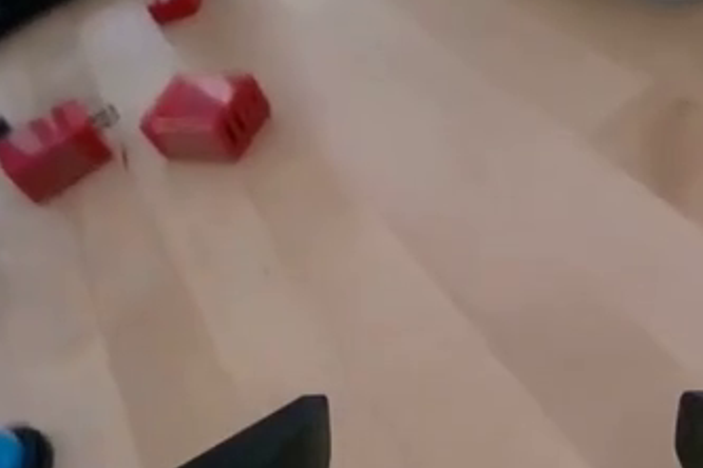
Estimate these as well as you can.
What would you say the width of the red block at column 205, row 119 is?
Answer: 1.9 in.
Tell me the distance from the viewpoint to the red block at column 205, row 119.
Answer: 14.5 in.
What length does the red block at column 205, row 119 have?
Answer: 2.7 in.
